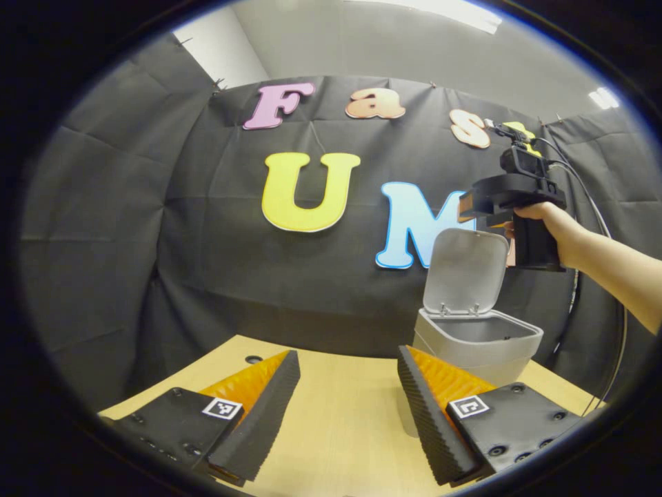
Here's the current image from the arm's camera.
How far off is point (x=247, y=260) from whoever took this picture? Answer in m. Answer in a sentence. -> Relative to the camera, point (x=247, y=260) sits at a depth of 0.824 metres.
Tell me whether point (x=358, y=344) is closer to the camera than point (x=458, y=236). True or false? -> False
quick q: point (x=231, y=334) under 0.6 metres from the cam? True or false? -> False
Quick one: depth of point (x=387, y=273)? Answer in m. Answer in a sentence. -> Seen from the camera, point (x=387, y=273) lies at a depth of 0.763 metres.
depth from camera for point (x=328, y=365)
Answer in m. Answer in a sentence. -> As far as I can tell, point (x=328, y=365) is 0.689 metres from the camera.
